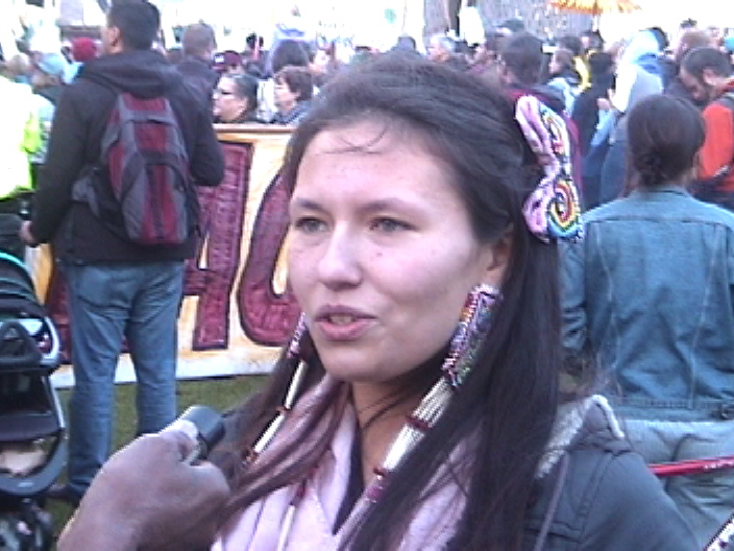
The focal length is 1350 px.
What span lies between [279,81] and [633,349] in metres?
5.36

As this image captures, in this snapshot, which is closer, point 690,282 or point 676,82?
point 690,282

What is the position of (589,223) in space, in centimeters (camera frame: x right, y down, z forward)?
(70, -16, 422)

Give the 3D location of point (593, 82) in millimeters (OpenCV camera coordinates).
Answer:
(2042, -1732, 12127)

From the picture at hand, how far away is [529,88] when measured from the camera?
302 inches

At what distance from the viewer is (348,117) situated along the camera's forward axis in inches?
69.9

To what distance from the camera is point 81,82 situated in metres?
5.24

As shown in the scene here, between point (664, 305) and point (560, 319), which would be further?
point (664, 305)

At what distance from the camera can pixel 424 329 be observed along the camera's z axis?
1.66 m

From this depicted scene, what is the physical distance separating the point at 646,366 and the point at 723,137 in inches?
132

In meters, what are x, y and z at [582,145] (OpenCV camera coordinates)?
(1.81, -1.09, 11.32)

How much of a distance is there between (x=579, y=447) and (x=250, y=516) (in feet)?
1.52

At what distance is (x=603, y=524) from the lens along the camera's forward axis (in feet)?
5.26

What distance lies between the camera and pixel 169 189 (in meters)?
5.33

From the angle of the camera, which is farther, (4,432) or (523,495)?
(4,432)

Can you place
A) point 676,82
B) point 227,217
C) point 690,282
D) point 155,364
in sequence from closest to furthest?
point 690,282
point 155,364
point 227,217
point 676,82

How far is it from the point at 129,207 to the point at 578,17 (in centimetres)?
2328

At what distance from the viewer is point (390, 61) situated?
1.88 metres

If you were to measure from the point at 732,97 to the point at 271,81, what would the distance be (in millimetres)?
4838

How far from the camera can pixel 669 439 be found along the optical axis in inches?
162

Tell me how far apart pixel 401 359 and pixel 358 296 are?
10cm

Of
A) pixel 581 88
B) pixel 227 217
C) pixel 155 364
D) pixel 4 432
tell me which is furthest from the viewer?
pixel 581 88

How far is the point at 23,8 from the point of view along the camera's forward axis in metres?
16.6
